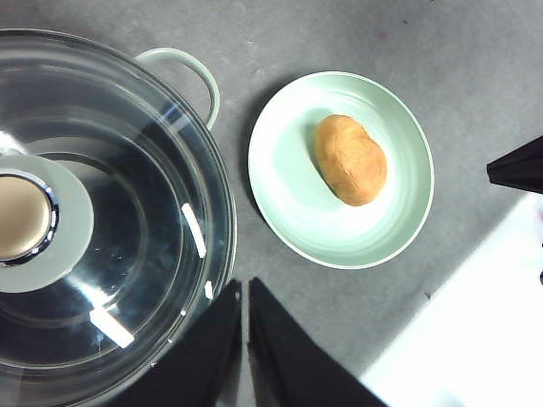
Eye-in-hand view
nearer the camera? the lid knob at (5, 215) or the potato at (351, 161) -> The lid knob, it seems.
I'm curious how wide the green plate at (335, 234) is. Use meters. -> Around 0.201 m, I'd say.
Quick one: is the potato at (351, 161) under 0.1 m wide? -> Yes
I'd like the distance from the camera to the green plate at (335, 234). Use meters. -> Around 0.450 m.
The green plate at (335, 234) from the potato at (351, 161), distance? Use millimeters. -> Straight line: 82 mm.
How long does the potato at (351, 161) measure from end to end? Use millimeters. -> around 91 mm
